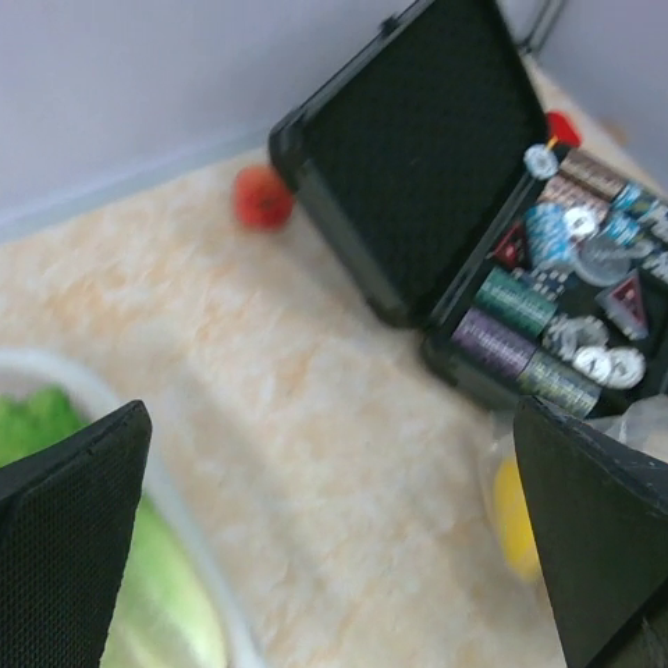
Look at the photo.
If air were blown at the yellow fruit located at column 511, row 521 from the outside inward toward the photo's middle, which way would the yellow fruit located at column 511, row 521 be pushed, left or right?
left
Which edge of the photo, right or left, is the yellow fruit located at column 511, row 521 farther from?
left
